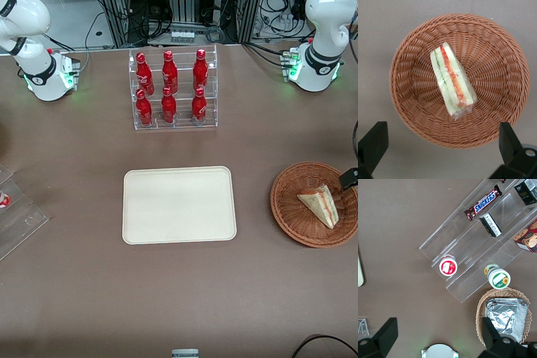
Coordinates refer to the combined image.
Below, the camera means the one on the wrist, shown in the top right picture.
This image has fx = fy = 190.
Prompt: How far is the basket seen at column 497, row 52 from me, looking through this camera? (Unit: cm)
Response: 42.6 centimetres

Prompt: How much is the width of the basket seen at column 497, row 52? (Unit: cm)
Response: 28.9 centimetres

Prompt: Using depth, how far is the sandwich seen at column 452, row 80 from the basket seen at column 497, row 52? (Unit: cm)
Response: 13.6 centimetres

